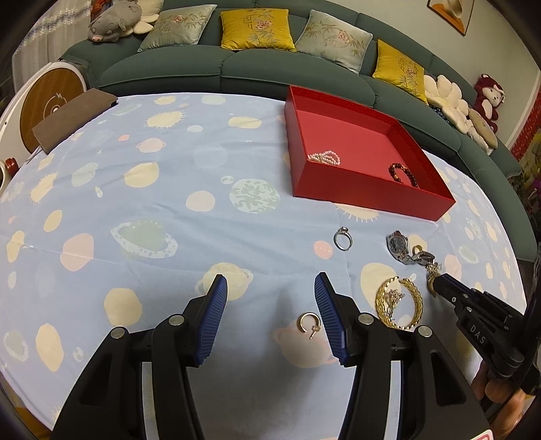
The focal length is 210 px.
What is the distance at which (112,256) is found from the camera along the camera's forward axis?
145 mm

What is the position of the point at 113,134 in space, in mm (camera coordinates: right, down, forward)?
(-258, -152, 243)

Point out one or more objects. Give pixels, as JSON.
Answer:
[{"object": "hoop earring", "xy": [308, 325]}]

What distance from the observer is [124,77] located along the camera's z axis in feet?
2.032

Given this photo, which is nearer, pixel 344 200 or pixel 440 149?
pixel 344 200

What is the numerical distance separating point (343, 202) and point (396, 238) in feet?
0.240

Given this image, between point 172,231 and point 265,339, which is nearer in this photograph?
point 265,339

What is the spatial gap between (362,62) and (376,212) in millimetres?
1314

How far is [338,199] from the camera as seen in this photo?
0.222 m

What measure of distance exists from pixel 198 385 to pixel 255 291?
0.085 m

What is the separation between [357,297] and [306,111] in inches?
13.39

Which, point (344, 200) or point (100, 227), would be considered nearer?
point (100, 227)

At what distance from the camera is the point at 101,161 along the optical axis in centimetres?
20.6

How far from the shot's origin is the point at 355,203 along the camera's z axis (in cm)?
22.6

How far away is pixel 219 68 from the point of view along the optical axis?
685 mm

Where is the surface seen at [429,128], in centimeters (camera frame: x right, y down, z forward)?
(84.1, -52.5, 78.3)

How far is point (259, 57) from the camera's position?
71.4 cm

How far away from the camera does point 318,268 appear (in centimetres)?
17.7
